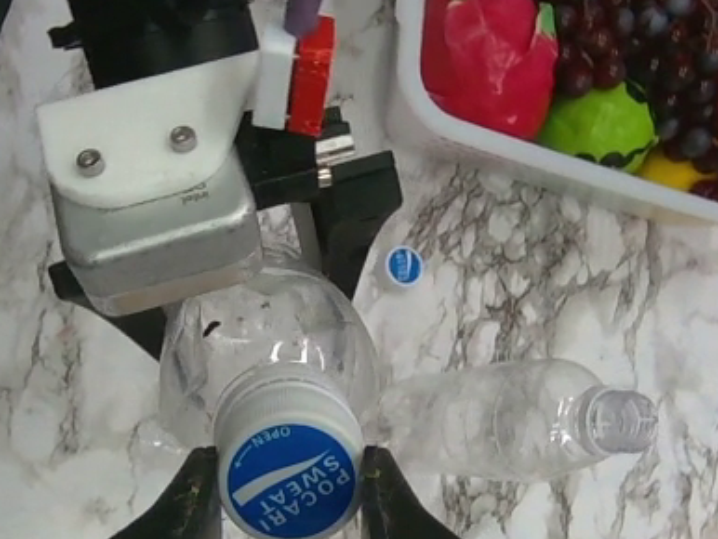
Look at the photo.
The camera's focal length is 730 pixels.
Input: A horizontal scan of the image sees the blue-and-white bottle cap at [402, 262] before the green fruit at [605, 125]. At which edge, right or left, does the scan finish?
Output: Right
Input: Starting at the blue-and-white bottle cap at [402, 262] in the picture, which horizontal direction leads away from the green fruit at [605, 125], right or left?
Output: Left
